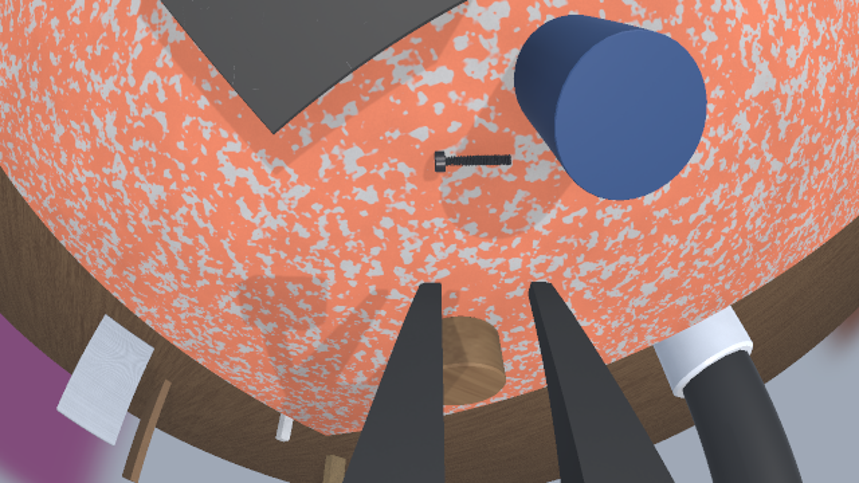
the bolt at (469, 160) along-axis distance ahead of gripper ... 3.4cm
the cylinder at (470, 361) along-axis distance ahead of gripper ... 1.1cm
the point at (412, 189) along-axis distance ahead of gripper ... 3.9cm
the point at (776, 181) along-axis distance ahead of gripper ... 4.4cm
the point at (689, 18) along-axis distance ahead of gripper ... 4.1cm
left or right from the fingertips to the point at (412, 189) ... left
